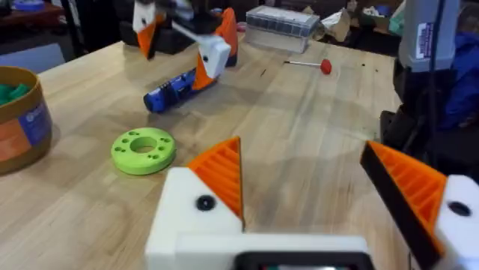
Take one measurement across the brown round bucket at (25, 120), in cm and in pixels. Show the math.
Actual span ≈ 13.7 cm
Opposite edges: (25, 70), (25, 165)
Span in pixels = 165 - 70 = 95 px
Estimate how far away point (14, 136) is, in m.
0.338
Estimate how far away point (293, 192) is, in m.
0.375
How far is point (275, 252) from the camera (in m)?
0.107
